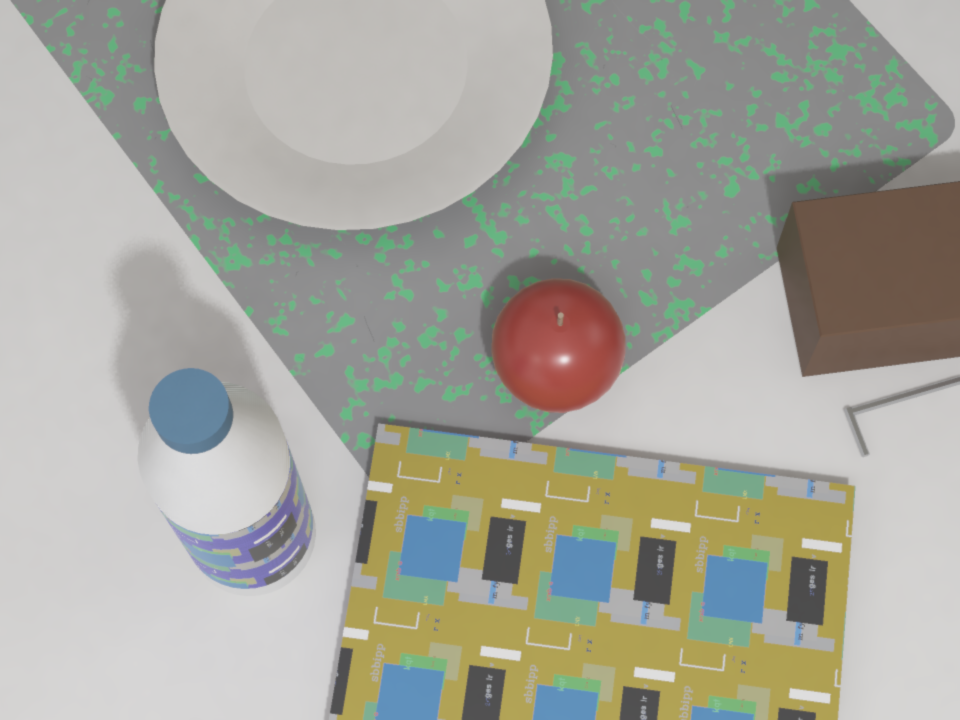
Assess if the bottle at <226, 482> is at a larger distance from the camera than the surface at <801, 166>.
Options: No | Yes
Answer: No
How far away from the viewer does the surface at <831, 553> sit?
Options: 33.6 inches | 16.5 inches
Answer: 33.6 inches
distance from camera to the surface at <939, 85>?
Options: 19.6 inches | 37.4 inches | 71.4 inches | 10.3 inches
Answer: 37.4 inches
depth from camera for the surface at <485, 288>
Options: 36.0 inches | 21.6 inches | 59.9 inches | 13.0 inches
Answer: 36.0 inches
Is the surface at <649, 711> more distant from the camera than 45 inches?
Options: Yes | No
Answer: No
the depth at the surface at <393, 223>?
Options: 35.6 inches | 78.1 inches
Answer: 35.6 inches
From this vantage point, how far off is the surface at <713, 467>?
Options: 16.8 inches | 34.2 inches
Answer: 34.2 inches
